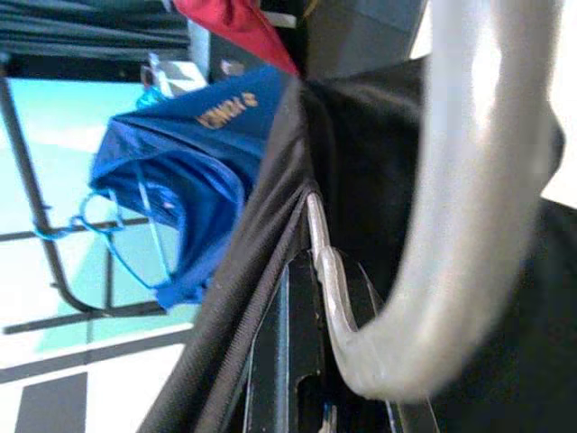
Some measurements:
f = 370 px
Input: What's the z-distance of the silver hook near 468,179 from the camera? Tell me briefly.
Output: Maybe 2.1 inches.
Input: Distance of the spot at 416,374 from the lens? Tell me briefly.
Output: Close to 2.4 inches.
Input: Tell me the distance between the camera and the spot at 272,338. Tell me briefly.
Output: Depth: 2.7 inches.
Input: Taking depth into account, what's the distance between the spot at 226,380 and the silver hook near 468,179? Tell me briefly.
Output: I get 2.7 inches.
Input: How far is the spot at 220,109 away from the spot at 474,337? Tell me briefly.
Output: Roughly 28.5 inches in a straight line.
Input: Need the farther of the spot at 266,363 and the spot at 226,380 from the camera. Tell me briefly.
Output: The spot at 226,380 is the farther one.
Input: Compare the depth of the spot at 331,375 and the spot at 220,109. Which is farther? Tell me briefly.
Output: The spot at 220,109 is further.
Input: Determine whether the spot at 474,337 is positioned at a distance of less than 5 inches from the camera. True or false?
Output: True
